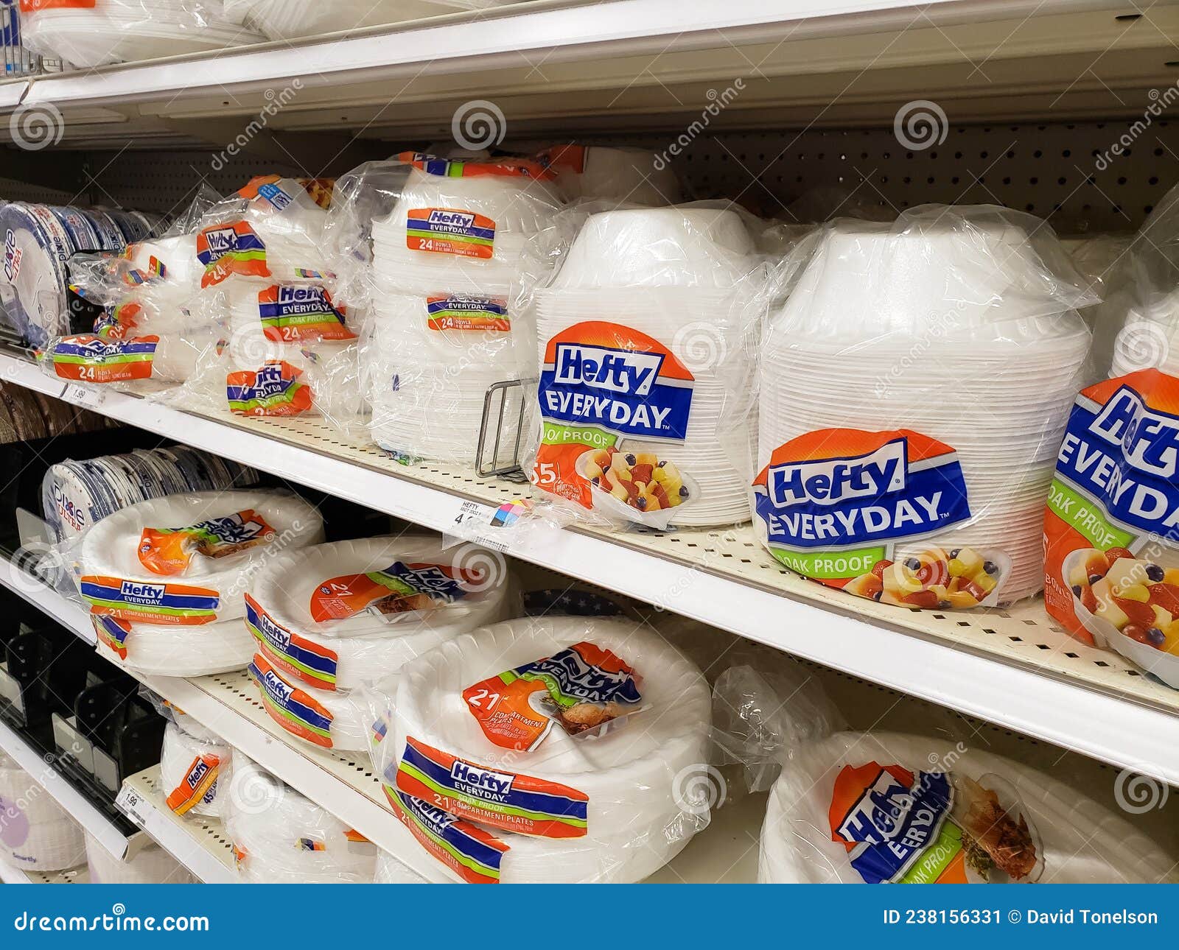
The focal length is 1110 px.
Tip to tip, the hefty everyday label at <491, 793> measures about 15.0 cm.
